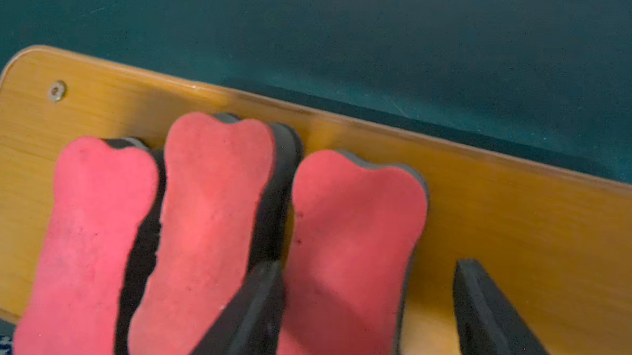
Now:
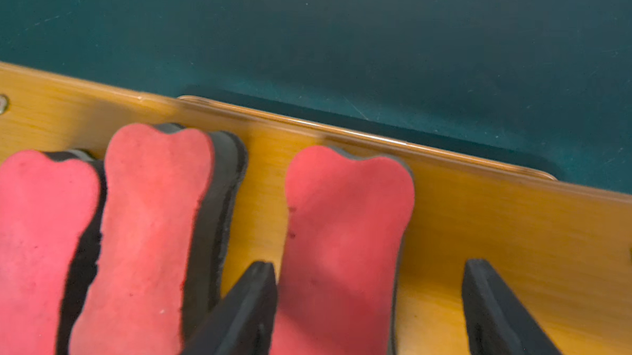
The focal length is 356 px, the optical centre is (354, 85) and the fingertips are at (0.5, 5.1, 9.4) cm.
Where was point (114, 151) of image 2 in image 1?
[173, 140]
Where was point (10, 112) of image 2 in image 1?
[68, 99]
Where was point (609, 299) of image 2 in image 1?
out of view
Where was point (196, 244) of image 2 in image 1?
[257, 239]
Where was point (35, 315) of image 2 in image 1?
[94, 303]
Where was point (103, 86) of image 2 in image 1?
[158, 75]
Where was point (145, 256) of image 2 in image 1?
[205, 249]
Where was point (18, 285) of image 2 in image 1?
[79, 271]
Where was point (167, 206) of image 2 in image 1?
[227, 199]
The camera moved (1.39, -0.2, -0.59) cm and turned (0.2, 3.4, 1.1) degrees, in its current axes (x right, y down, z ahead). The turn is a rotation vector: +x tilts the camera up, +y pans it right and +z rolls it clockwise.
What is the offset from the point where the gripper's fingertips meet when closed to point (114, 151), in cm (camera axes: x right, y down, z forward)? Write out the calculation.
Match in image 1: (173, 140)
Lens distortion: small
Corrected for the turn = (173, 140) rotated by (-0.2, -3.4, -1.1) degrees = (147, 147)
Shift in x = 147 - 114 = 33 px
Pixels from centre = 147 - 354 = -207 px
Depth = (focal length · move right - pixels from centre · move ahead) / shift = (356 · 1.39 - (-207) · (-0.59)) / 33 = (494.84 - 122.13) / 33 = 372.71 / 33 = 11.3 cm
Right of the camera ≈ -7.7 cm
Down from the camera ≈ 1.9 cm
From the fingertips = (right, down, depth) - fingertips = (-7.7, 1.9, 11.3) - (0.5, 5.1, 9.4) = (-8.2, -3.2, 1.9) cm
Is that point where the fingertips would close? no
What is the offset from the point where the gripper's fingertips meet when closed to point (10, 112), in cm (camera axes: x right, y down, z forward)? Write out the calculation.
Match in image 1: (68, 99)
Lens distortion: small
Corrected for the turn = (68, 99) rotated by (-0.2, -3.4, -1.1) degrees = (32, 107)
Shift in x = 32 - 10 = 22 px
Pixels from centre = 32 - 354 = -322 px
Depth = (focal length · move right - pixels from centre · move ahead) / shift = (356 · 1.39 - (-322) · (-0.59)) / 22 = (494.84 - 189.98) / 22 = 304.86 / 22 = 13.9 cm
Right of the camera = (x - centre x) · depth / focal length = (10 - 354) · 13.9 / 356 = -13.4 cm
Down from the camera = (y - centre y) · depth / focal length = (112 - 85) · 13.9 / 356 = 1.1 cm
From the fingertips = (right, down, depth) - fingertips = (-13.4, 1.1, 13.9) - (0.5, 5.1, 9.4) = (-13.9, -4.0, 4.5) cm
Is that point where the fingertips would close? no
